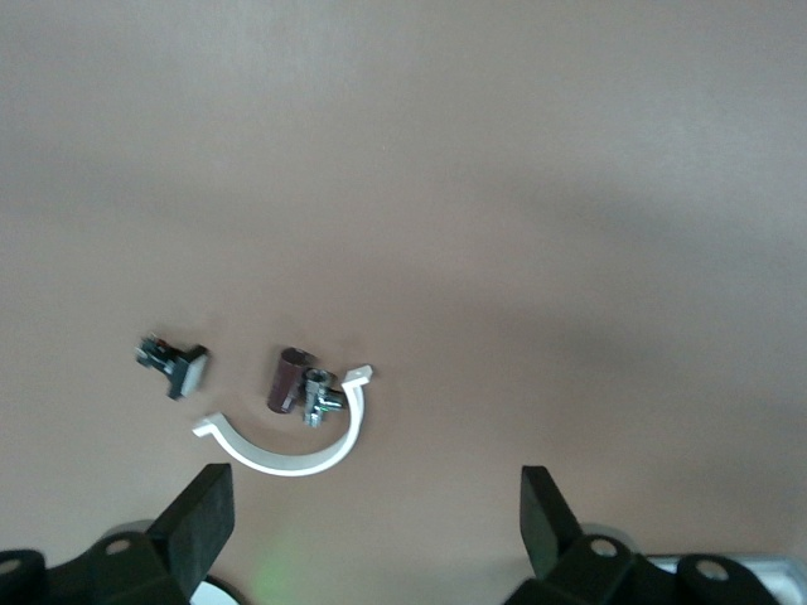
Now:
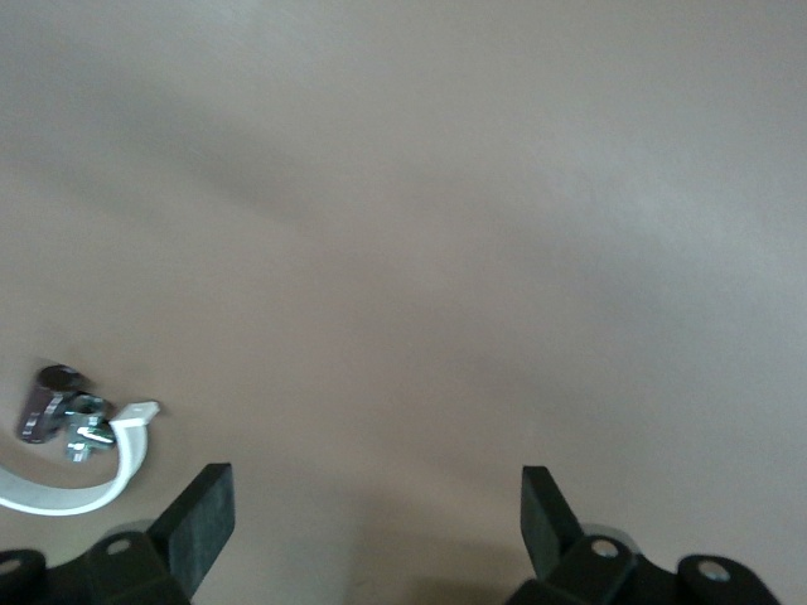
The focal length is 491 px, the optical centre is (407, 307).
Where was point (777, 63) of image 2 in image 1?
out of view
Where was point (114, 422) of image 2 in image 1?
[343, 385]
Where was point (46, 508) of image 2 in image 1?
[294, 470]
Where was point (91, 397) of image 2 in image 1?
[318, 371]
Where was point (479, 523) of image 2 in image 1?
[658, 431]
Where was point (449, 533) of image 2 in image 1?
[631, 446]
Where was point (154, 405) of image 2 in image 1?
[369, 368]
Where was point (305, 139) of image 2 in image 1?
[470, 118]
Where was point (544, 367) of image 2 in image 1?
[698, 272]
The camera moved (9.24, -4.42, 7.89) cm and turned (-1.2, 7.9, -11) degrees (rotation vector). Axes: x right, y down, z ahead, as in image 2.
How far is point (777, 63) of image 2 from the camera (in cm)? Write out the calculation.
Same point in image 1: out of view, so can't triangulate
Depth by eye ≈ 30.5 cm
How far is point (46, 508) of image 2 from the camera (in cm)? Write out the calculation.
Same point in image 1: (294, 470)
Lens distortion: small
Without the rotation = (294, 470) rotated by (1.2, -7.9, 11) degrees = (191, 434)
Disparity in x = 191 - 46 = 145 px
Pixels from centre = 191 - 407 = -216 px
Depth = (focal length · move right - pixels from centre · move ahead) / disparity = (491 · 9.24 - (-216) · 7.89) / 145 = (4536.84 - (-1704.24)) / 145 = 6241.08 / 145 = 43.0 cm
